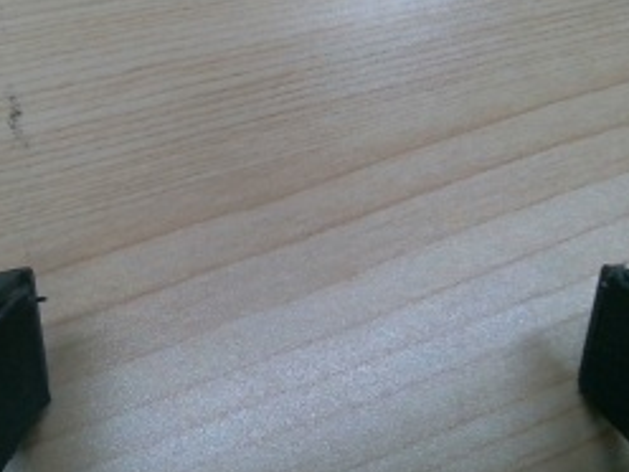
### what is distance between the spot at <77, 374> and the spot at <188, 209>
In millimetres, please. Number only.
39

### How far does the spot at <353, 376> lie from the point of view of this shot (millimetres)? Number only.
98

### Checking: how far is the spot at <353, 376> from the spot at <140, 463> (millimetres)? Number only.
39

### Any idea how far the spot at <516, 168> is from the spot at <140, 321> (millimetres)? Number only.
84

